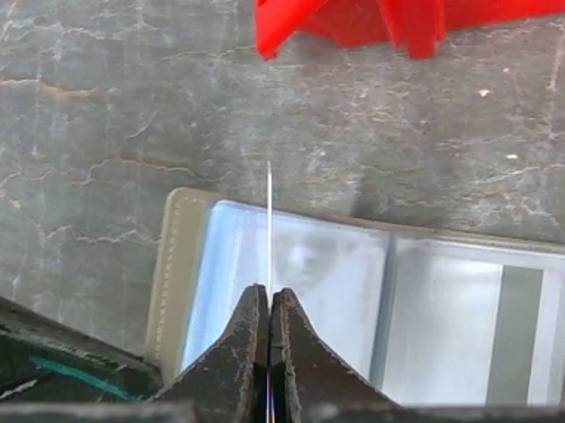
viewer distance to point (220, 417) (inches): 3
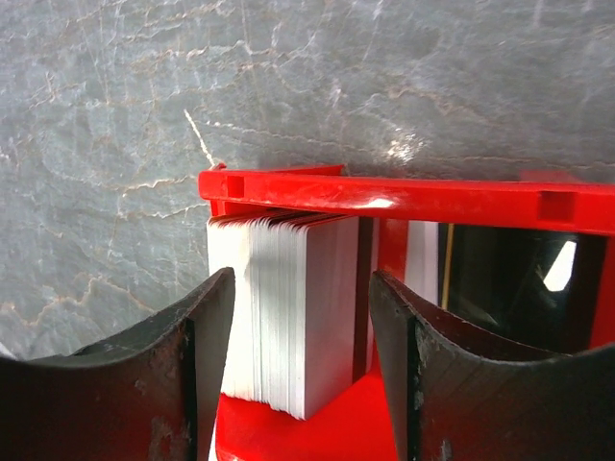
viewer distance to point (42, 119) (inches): 12
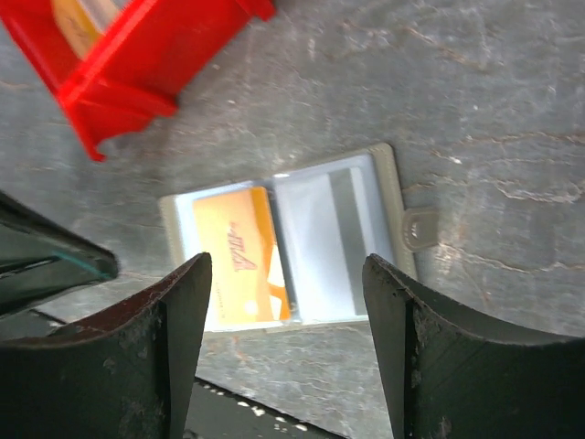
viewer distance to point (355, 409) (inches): 9
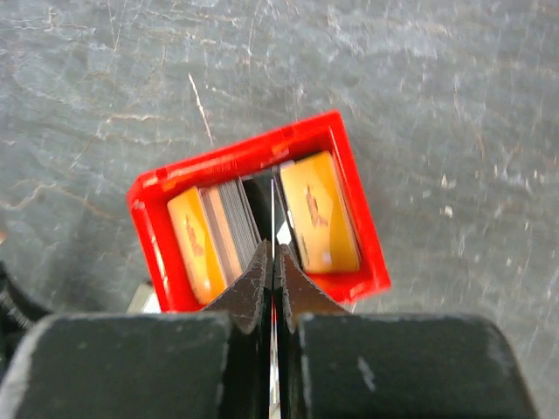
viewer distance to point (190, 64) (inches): 12
